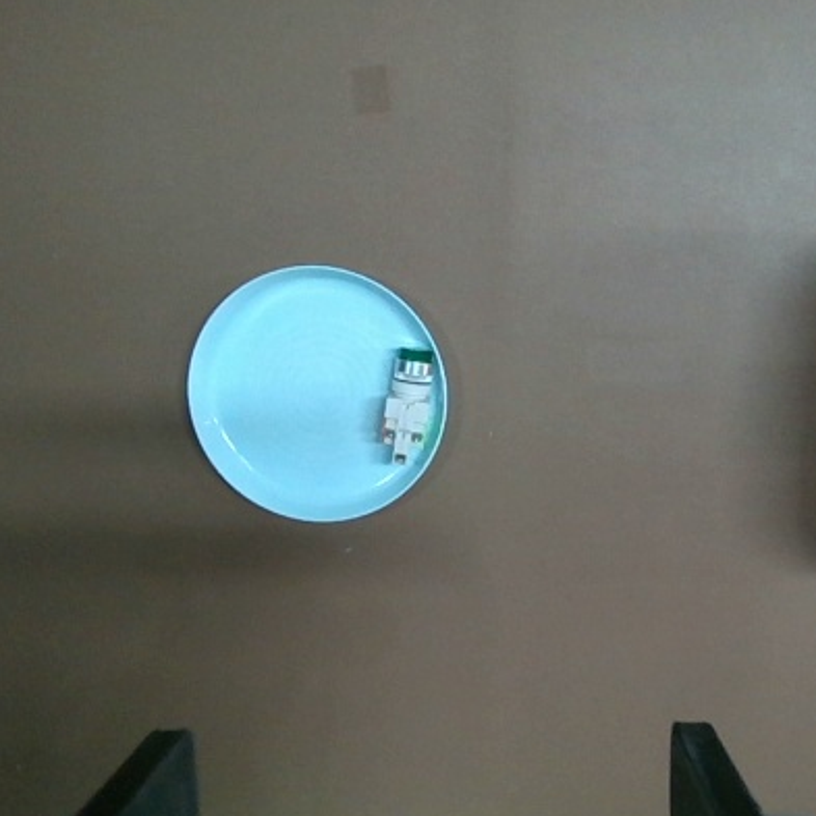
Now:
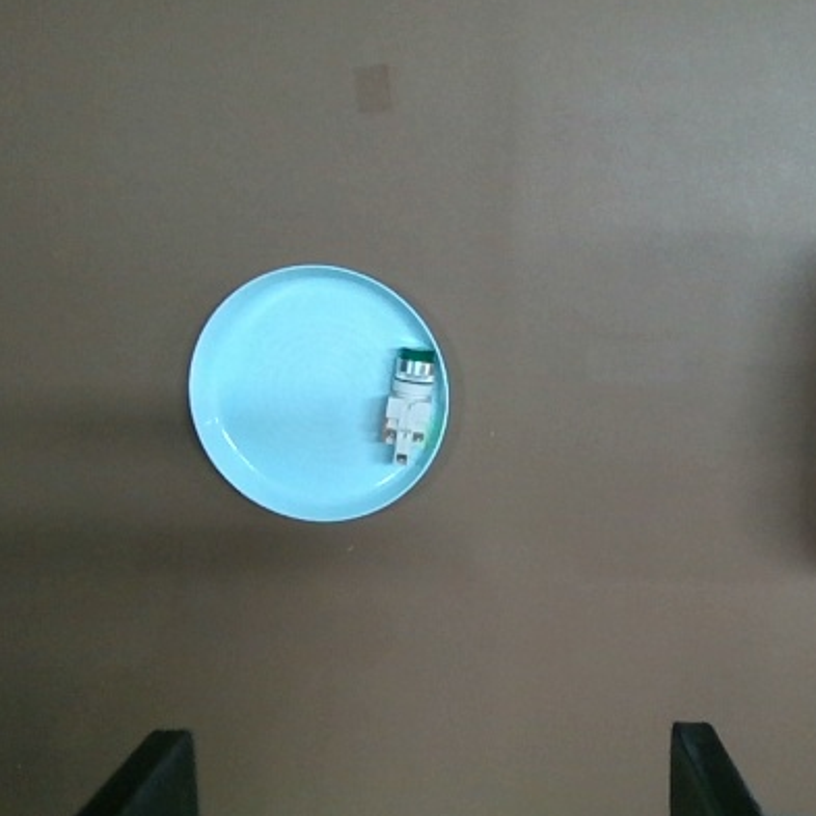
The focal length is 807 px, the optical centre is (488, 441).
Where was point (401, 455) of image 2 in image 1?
[400, 455]
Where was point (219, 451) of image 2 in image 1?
[218, 452]
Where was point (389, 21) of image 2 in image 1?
[387, 22]
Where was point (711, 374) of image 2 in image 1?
[709, 374]
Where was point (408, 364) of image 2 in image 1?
[406, 364]
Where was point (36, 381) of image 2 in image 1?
[35, 382]
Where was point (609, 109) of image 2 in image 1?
[606, 109]
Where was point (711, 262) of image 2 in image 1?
[709, 262]
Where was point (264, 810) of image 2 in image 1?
[264, 811]
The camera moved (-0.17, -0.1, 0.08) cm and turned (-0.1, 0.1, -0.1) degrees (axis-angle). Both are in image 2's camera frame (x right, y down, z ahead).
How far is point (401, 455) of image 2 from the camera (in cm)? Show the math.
Match in image 1: (400, 455)
Lens distortion: small
Without the rotation = (400, 455) rotated by (0.1, -0.1, 0.1) degrees = (399, 453)
Parallax in x = 399 - 401 = -2 px, too small to triangulate
Depth ~ 56.8 cm
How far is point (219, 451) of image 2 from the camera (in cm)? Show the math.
Match in image 1: (218, 452)
Lens distortion: small
Without the rotation = (218, 452) rotated by (0.1, -0.1, 0.1) degrees = (216, 450)
Parallax in x = 216 - 219 = -3 px, too small to triangulate
Depth ~ 58.8 cm
